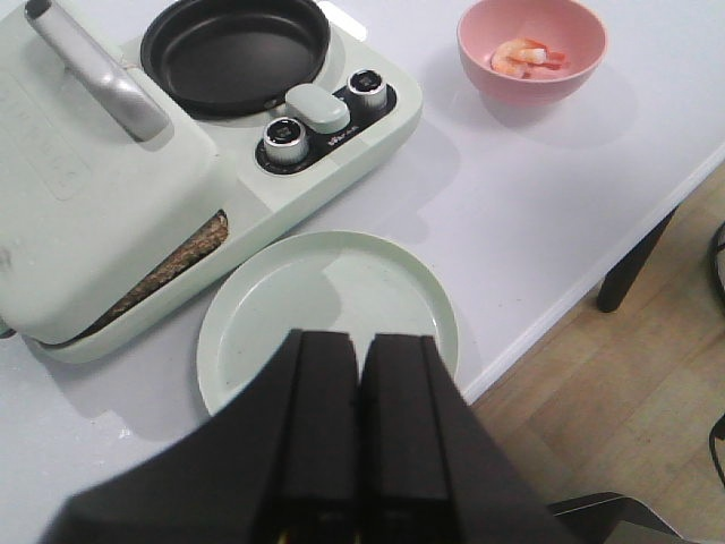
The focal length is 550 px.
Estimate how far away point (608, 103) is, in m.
0.536
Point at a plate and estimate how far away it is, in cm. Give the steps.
Location: (354, 283)
Edges: (201, 332), (446, 294)
Size in pixels = sqrt((446 - 201)^2 + (332 - 294)^2) = 248 px
Real size ≈ 18.0 cm
Distance from the camera = focal length * real size / size in pixels = 550 * 18.0 / 248 = 39.9 cm
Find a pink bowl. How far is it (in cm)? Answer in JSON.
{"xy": [560, 23], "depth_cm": 54.3}
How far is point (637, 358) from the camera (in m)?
1.229
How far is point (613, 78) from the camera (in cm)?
55.5
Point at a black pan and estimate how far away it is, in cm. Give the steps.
Location: (224, 57)
Edges: (141, 58), (324, 58)
Size in pixels = 324 - 141 = 183 px
Real size ≈ 15.9 cm
Distance from the camera = focal length * real size / size in pixels = 550 * 15.9 / 183 = 47.8 cm
